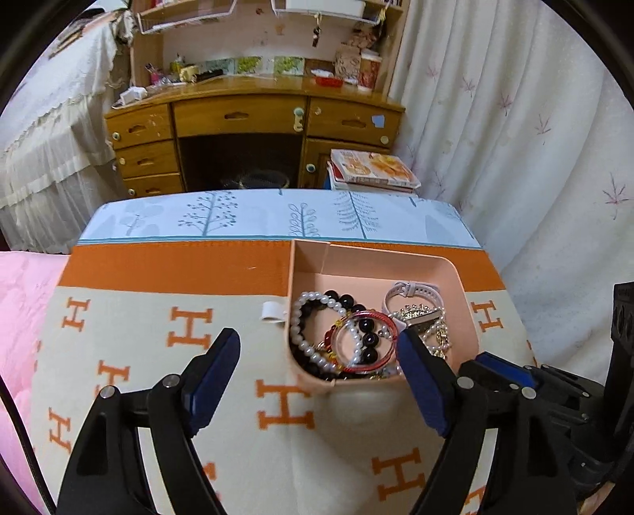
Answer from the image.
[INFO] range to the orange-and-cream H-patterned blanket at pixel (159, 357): 18.2 cm
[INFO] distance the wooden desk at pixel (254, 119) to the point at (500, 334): 89.0 cm
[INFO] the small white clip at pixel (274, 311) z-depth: 20.2 cm
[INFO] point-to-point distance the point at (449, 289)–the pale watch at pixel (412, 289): 4.3 cm
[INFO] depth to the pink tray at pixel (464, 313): 20.8 cm
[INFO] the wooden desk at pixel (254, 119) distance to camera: 71.3 cm
